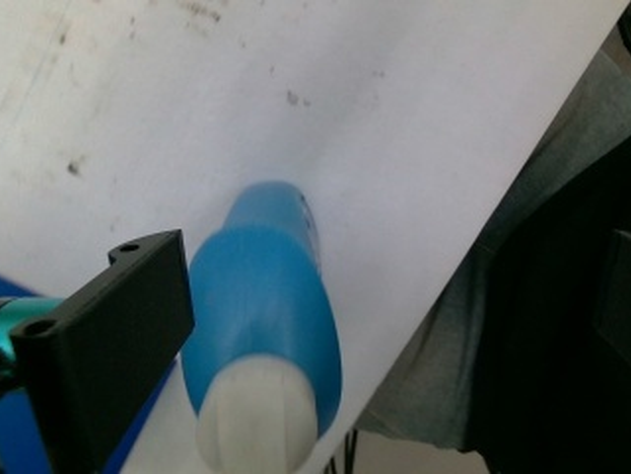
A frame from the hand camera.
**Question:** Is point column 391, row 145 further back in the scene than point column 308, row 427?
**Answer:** Yes

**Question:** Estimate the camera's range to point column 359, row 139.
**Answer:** Approx. 11.3 inches

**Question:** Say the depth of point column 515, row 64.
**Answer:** Approx. 11.1 inches

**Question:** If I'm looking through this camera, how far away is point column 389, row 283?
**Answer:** Approx. 12.3 inches

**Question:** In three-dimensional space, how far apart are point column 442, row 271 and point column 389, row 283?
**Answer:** Approx. 1.6 inches

